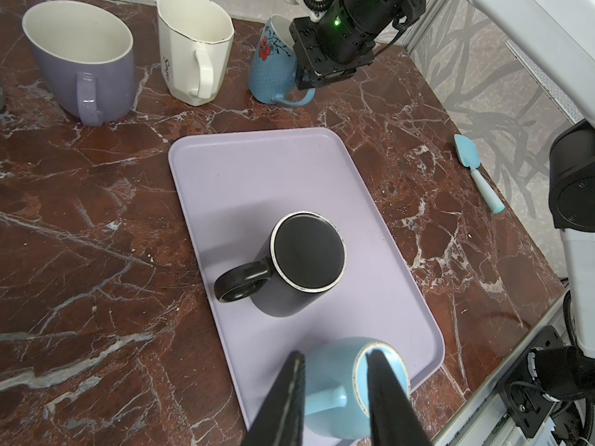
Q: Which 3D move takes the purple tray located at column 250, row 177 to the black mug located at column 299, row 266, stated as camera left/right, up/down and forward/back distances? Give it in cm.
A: right: 8.5 cm / down: 8.9 cm / back: 13.2 cm
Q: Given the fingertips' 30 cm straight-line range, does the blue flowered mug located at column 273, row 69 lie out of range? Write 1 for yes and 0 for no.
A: 1
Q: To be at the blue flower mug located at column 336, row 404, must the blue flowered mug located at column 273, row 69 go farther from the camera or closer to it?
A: closer
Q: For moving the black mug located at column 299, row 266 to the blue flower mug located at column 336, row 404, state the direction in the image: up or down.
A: down
